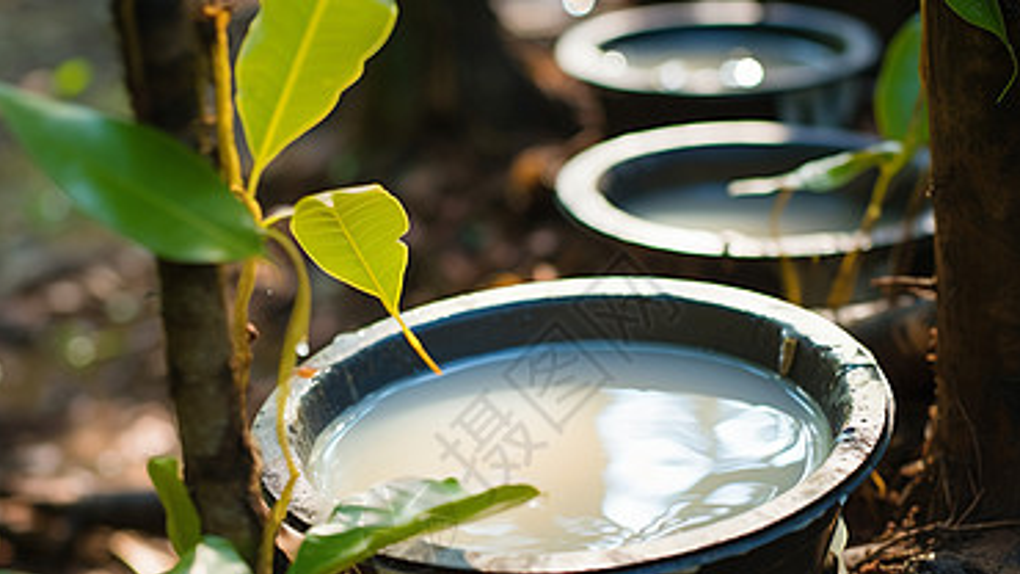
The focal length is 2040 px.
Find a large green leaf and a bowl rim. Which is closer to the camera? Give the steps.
Large green leaf: pixel (130, 177), depth ≈ 55.5 cm
Bowl rim: pixel (646, 553), depth ≈ 63.3 cm
Compare the depths: 55.5 < 63.3
Closer: large green leaf
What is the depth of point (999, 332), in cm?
76.0
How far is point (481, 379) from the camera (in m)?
0.805
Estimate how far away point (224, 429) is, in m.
0.615
